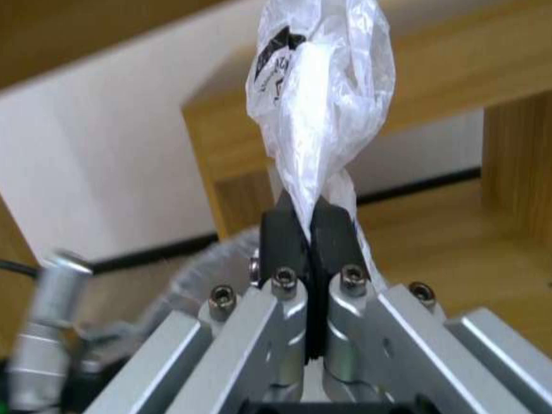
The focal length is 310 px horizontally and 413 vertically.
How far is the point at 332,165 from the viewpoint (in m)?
0.124

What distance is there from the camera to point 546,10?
0.323m

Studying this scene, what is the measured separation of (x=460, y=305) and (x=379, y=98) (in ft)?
1.770

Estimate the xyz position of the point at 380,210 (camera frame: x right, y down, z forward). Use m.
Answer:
(0.272, 0.007, 0.803)

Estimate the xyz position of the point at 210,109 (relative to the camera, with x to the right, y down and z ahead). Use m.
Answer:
(-0.084, -0.095, 0.391)

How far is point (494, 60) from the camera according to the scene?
0.343 m

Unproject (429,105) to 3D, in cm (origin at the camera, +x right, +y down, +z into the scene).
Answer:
(18.2, -9.1, 36.6)

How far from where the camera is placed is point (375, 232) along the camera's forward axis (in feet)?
2.451

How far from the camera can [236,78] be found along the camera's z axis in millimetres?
424

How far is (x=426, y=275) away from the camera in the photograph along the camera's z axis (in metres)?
0.619

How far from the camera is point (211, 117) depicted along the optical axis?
15.54 inches

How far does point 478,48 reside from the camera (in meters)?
0.341

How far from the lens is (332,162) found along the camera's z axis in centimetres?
12.4
